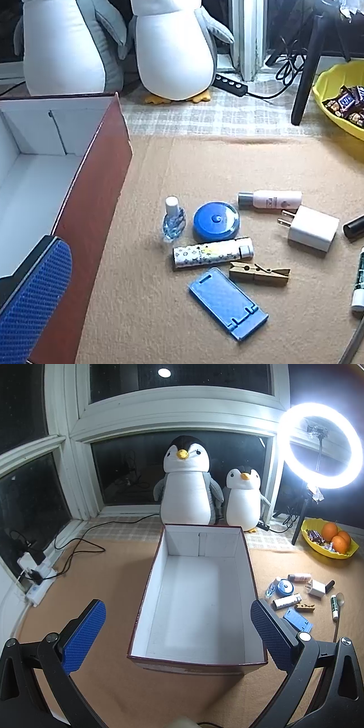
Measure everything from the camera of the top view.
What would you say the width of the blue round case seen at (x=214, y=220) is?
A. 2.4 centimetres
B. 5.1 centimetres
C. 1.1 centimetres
B
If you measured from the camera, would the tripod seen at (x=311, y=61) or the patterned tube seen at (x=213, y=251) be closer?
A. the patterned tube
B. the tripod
A
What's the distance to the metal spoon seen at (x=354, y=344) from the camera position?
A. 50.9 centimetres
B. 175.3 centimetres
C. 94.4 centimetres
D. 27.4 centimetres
D
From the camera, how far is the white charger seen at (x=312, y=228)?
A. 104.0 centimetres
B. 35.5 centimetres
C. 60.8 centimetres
B
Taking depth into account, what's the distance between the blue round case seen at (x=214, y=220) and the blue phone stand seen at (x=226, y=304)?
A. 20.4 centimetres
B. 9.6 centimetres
B
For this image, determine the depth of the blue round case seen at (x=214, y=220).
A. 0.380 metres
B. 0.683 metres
A
